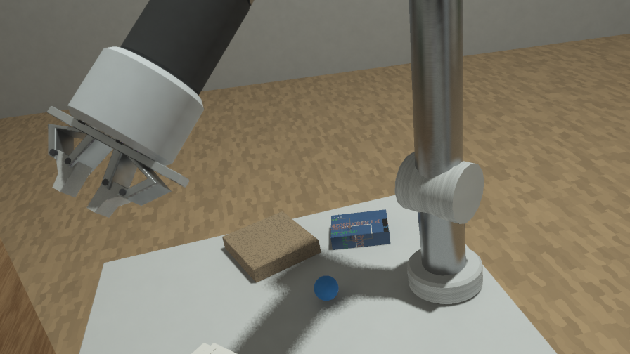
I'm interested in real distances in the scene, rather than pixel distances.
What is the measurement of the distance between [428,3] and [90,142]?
40.1 cm

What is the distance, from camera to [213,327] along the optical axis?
78.7 centimetres

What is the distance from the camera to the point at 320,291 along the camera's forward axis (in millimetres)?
783

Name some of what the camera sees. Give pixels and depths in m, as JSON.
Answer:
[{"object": "ball", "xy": [325, 288], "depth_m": 0.782}, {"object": "box", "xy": [271, 246], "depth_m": 0.906}]

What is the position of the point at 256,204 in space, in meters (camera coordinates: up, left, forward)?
(-0.125, 0.264, 2.502)

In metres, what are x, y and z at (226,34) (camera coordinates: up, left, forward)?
(0.100, 0.062, 0.389)

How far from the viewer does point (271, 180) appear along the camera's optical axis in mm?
2697

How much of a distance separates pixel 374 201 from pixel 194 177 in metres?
1.982

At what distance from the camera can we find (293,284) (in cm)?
84.9

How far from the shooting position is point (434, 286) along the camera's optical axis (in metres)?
0.744

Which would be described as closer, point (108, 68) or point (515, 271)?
point (108, 68)

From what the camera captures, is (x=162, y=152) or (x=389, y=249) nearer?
(x=162, y=152)

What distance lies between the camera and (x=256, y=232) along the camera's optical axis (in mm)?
951

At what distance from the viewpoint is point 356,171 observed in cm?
264.3

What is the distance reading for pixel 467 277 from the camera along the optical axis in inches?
29.36

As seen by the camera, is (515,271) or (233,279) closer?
(233,279)

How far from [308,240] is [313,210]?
147.3 cm

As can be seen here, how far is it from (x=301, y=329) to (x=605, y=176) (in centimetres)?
192.8
